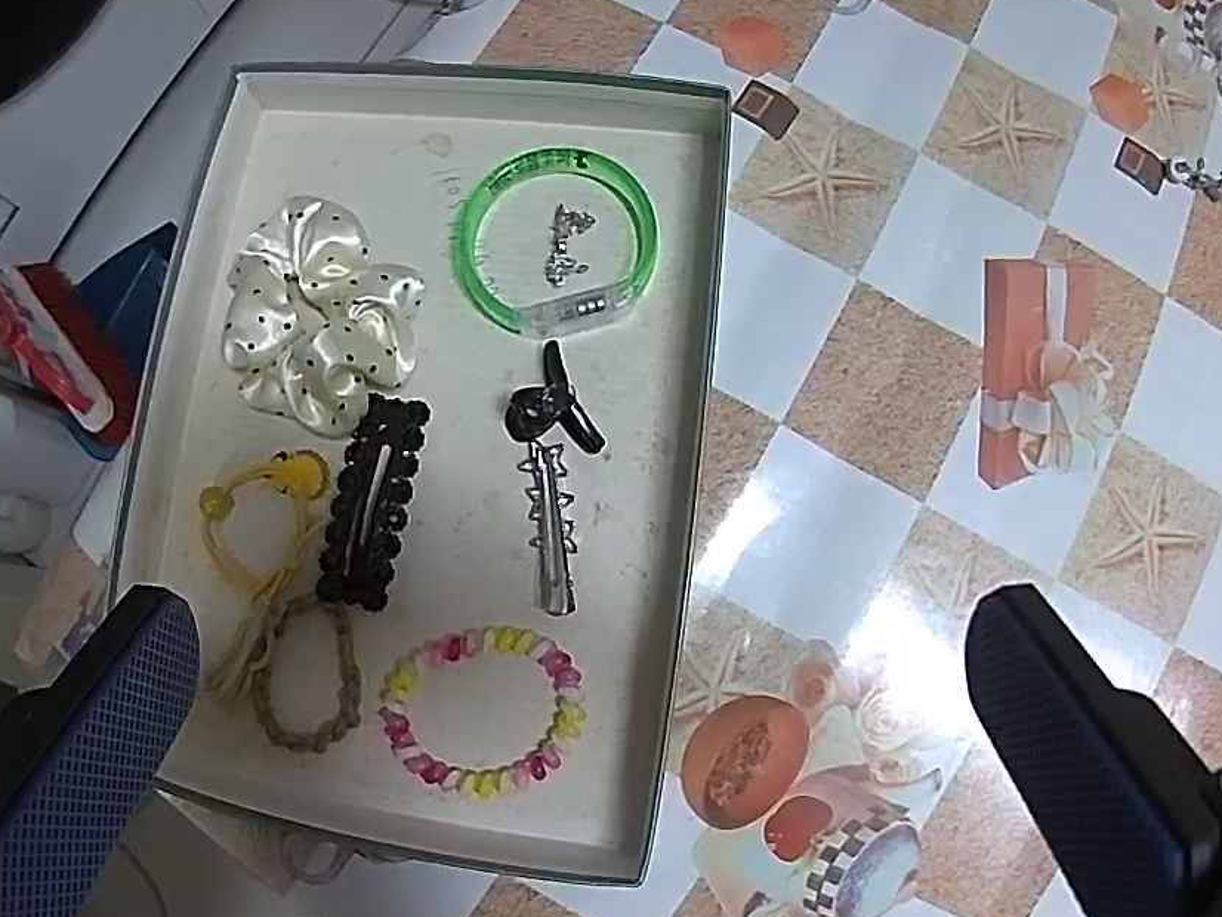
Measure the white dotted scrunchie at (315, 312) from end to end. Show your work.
True size ~ 7.4 cm
Opposite edges: (243, 397), (377, 259)
Size in pixels = sqrt((377 - 243)**2 + (397 - 259)**2) = 192 px
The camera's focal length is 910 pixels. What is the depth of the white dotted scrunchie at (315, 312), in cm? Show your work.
Distance from the camera = focal length * true size / size in pixels = 910 * 7.4 / 192 = 35.1 cm
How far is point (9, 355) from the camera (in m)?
0.807
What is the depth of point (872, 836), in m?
0.290
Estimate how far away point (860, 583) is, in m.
0.319
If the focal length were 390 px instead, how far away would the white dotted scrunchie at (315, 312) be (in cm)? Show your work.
Distance from the camera = focal length * true size / size in pixels = 390 * 7.4 / 192 = 15.0 cm
